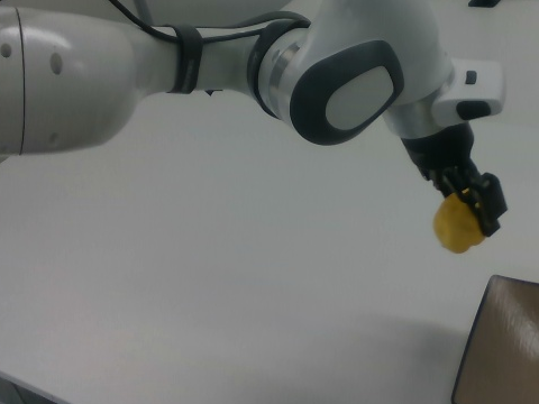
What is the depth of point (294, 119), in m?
0.609
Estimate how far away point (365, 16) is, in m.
0.600
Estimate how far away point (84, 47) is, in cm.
48.9
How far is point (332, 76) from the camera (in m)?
0.590
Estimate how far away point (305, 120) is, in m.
0.604
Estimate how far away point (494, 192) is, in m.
0.723
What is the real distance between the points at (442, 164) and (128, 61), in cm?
34.6
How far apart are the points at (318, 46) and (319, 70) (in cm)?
2.3
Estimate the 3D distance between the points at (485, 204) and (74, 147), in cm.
41.7
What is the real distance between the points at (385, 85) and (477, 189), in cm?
17.4
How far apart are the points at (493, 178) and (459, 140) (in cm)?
5.4
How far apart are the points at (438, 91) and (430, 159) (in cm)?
8.9
